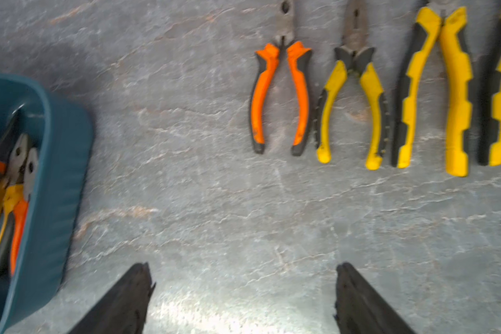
Shifting my gaze from the orange pliers at (x=297, y=53) to the yellow-handled pliers at (x=442, y=16) in this shot, do my eyes move right or left? Answer: right
If this camera image were flipped horizontally twice, which side of the yellow-handled pliers at (x=442, y=16) would the orange pliers at (x=297, y=53) be on: left or right? Answer: left
